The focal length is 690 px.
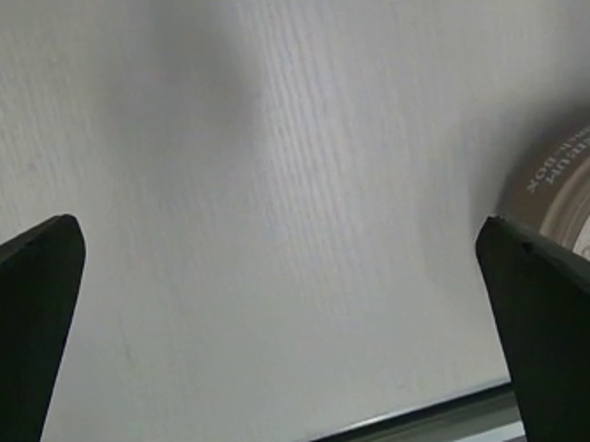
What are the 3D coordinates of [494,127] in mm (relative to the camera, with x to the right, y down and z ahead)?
(86, -41, 294)

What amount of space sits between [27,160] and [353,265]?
0.141m

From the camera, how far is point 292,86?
0.886ft

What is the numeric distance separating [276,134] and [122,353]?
112mm

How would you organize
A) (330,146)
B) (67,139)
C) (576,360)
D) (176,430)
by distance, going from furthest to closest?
(176,430)
(330,146)
(67,139)
(576,360)

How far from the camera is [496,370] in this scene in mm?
335

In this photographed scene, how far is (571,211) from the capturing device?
26.4 centimetres

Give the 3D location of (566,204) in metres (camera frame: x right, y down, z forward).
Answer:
(0.105, -0.007, 0.266)

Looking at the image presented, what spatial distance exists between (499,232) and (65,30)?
0.178m

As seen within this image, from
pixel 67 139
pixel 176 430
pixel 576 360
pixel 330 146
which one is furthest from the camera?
pixel 176 430

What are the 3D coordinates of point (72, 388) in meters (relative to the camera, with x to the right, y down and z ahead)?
(-0.092, 0.069, 0.292)

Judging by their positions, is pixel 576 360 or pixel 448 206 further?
pixel 448 206

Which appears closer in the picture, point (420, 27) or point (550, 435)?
point (550, 435)

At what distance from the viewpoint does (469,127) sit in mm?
291

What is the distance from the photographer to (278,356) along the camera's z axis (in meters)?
0.308

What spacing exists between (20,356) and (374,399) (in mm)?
231

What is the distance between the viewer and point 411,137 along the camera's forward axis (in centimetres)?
28.7

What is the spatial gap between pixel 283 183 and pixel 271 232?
2.2cm

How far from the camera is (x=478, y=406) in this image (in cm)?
34.2

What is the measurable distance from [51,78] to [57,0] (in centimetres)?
2.8

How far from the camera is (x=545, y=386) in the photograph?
0.391ft

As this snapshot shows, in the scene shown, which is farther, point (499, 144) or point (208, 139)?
point (499, 144)

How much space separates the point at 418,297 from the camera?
1.027 ft
